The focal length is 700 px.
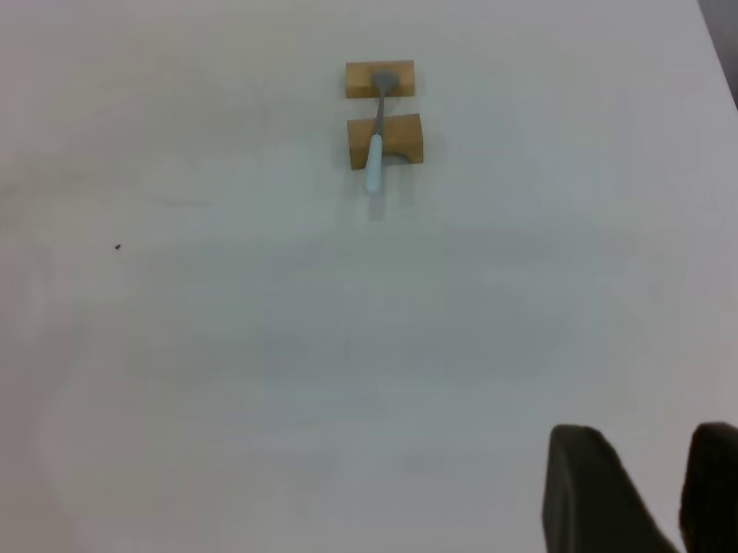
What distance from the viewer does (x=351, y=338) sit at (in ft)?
1.673

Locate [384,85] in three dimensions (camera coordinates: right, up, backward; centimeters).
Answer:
(1.9, 17.2, -61.3)

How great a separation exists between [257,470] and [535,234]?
272 millimetres

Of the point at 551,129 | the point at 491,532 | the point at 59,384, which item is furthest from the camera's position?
the point at 551,129

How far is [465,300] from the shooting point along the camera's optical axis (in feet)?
1.708

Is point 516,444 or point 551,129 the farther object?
point 551,129

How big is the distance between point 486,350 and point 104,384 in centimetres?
27.2

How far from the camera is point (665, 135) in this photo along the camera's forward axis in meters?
0.586

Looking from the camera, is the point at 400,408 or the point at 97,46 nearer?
the point at 400,408

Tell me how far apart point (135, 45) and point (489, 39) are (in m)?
0.332

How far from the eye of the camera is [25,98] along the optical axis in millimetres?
642

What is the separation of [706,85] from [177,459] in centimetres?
52.8

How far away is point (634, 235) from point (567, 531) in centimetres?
48.9

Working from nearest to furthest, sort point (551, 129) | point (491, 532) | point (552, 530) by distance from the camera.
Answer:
point (552, 530) < point (491, 532) < point (551, 129)

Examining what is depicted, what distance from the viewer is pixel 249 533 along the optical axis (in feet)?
1.465

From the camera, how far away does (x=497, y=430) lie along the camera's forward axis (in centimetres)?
47.1

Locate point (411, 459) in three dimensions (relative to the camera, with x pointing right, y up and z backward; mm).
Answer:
(32, -117, -465)

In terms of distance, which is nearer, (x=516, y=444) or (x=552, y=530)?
(x=552, y=530)

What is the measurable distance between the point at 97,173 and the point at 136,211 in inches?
2.22

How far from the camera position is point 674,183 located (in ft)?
1.844

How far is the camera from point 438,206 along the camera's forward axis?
56.3 centimetres

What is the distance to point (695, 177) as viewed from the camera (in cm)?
56.4

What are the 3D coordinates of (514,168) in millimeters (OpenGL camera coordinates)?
(124, 94, -577)
